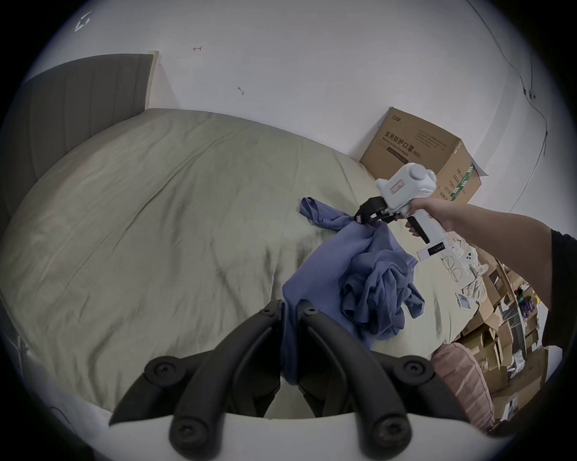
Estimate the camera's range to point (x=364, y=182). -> 28.6 inches
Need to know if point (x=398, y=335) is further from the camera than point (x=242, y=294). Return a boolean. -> True
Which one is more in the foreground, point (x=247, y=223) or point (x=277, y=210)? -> Point (x=247, y=223)
